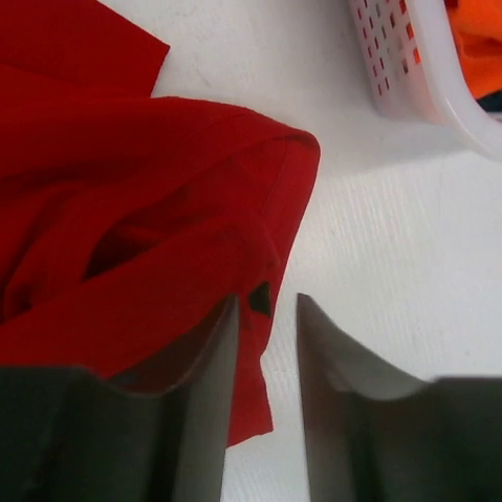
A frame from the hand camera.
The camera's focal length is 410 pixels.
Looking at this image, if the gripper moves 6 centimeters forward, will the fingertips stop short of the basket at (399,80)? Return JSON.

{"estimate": true}

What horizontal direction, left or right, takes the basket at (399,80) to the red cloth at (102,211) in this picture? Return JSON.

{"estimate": "left"}

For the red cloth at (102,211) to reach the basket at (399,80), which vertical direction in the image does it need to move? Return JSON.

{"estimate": "up"}

